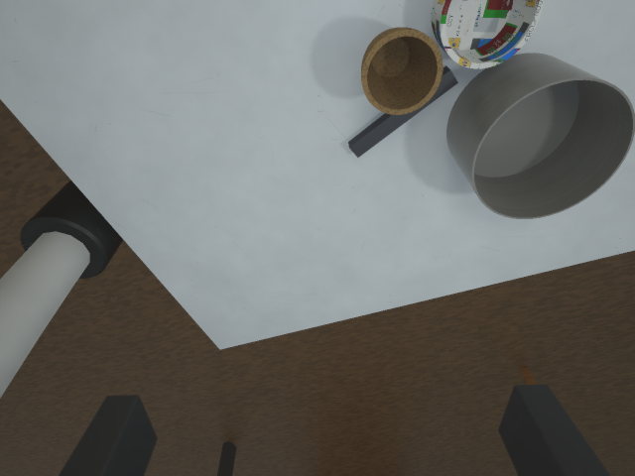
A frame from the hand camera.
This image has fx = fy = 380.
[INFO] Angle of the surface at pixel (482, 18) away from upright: 90°
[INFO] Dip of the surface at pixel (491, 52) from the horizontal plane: 87°
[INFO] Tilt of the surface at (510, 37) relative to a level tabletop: 87°
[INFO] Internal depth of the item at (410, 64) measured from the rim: 53 millimeters
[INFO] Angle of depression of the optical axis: 52°
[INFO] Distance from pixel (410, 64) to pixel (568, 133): 171 millimeters
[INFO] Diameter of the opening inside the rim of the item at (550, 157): 114 millimeters
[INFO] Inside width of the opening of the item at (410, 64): 50 millimeters
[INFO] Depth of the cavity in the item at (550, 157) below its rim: 71 millimeters
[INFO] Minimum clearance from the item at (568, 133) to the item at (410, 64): 44 millimeters
